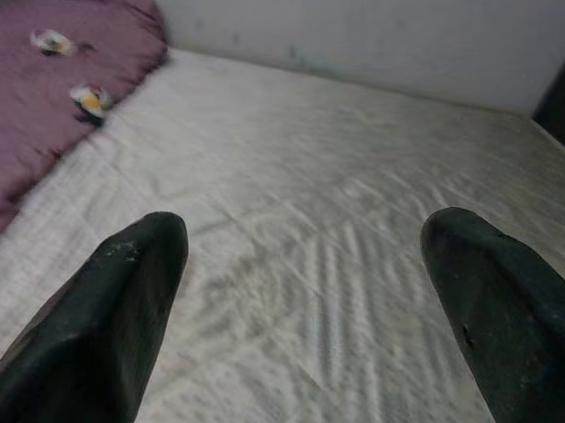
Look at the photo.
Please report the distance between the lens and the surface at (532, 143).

1083 mm.

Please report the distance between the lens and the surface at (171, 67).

1046 mm.

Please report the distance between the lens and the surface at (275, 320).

477 mm.

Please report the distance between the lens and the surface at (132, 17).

1041 mm.

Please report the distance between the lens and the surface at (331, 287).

534 mm.

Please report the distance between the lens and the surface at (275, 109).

956 mm.

